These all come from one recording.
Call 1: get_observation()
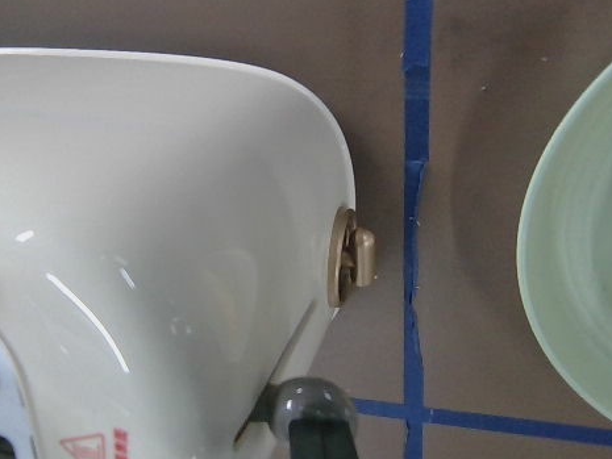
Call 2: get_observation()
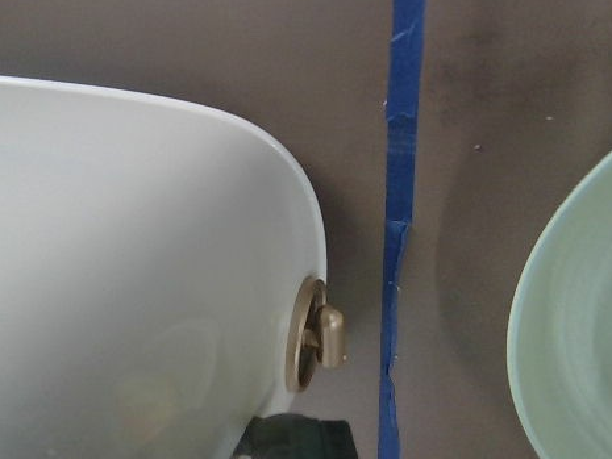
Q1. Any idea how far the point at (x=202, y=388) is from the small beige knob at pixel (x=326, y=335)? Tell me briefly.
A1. About 68 mm, straight-line.

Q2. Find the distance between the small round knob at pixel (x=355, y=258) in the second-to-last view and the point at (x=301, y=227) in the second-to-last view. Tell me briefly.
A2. Straight line: 47 mm.

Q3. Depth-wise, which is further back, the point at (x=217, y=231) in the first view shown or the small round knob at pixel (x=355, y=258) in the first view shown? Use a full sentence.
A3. The farther one is the small round knob at pixel (x=355, y=258) in the first view shown.

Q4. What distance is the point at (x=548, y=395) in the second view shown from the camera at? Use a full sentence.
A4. The point at (x=548, y=395) in the second view shown sits about 223 mm away.

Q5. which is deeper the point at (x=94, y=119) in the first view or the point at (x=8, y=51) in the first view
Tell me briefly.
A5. Farther: the point at (x=8, y=51) in the first view

